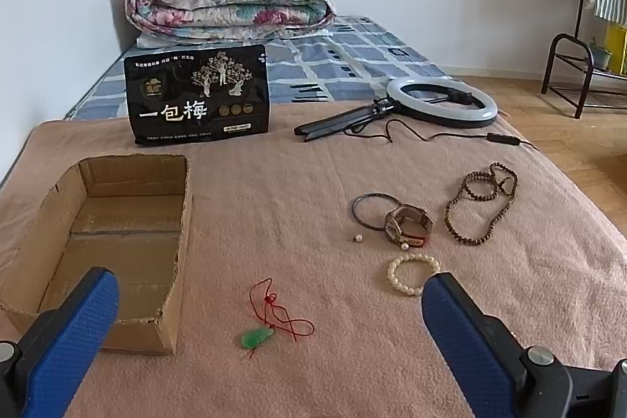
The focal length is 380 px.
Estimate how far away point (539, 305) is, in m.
0.324
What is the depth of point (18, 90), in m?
0.612
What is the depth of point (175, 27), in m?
1.204
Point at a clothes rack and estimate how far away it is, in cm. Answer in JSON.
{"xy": [582, 67], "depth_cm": 141.3}
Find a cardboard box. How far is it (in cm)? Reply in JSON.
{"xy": [115, 213], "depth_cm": 47.6}
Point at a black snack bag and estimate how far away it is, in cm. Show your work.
Location: (184, 95)
Endpoints: (127, 99), (268, 88)
Apparent size = √((268 - 127)² + (99 - 88)²) = 141 px
Physical size ≈ 23.7 cm
Distance = focal length × physical size / apparent size = 380 × 23.7 / 141 = 63.9 cm
